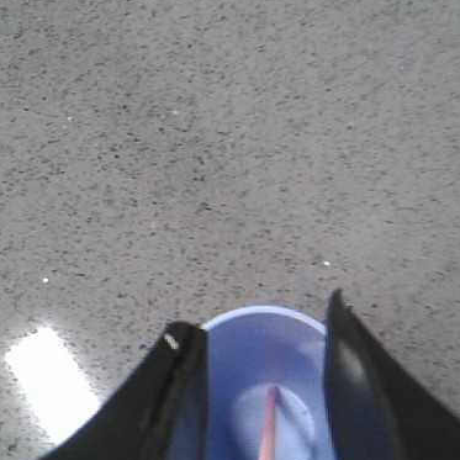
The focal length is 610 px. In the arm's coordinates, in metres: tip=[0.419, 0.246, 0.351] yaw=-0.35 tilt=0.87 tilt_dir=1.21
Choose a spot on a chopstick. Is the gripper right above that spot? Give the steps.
Chopstick: at (266, 447)
Going straight down, the gripper lands at: (265, 458)
Gap right in the picture ≈ 0.000 m
Gap up in the picture ≈ 0.008 m
Picture right, in the arm's axes = (cos(yaw), sin(yaw)) = (cos(-0.35), sin(-0.35)) = (0.939, -0.343)
Picture up, in the arm's axes = (-sin(yaw), cos(yaw)) = (0.343, 0.939)
Move = gap right * picture right + gap up * picture up = 0.000 * (0.939, -0.343) + 0.008 * (0.343, 0.939) = (0.003, 0.008) m
Target = tip + move = (0.419, 0.246) + (0.003, 0.008) = (0.422, 0.254) m
Length of the move = sqrt(0.003^2 + 0.008^2) = 0.009 m
Lined up (within 0.02 m)? 0.009 < 0.02, so yes
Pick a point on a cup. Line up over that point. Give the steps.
Cup: at (232, 389)
Going straight down, the gripper lands at: (265, 458)
Gap right in the picture ≈ -0.016 m
Gap up in the picture ≈ 0.037 m
Picture right, in the arm's axes = (cos(yaw), sin(yaw)) = (cos(-0.35), sin(-0.35)) = (0.939, -0.343)
Picture up, in the arm's axes = (-sin(yaw), cos(yaw)) = (0.343, 0.939)
Move = gap right * picture right + gap up * picture up = -0.016 * (0.939, -0.343) + 0.037 * (0.343, 0.939) = (-0.002, 0.040) m
Target = tip + move = (0.419, 0.246) + (-0.002, 0.040) = (0.417, 0.286) m
Length of the move = sqrt((-0.002)^2 + 0.040^2) = 0.040 m
Lined up to begin with (within 0.02 m)? 0.040 >= 0.02, so no
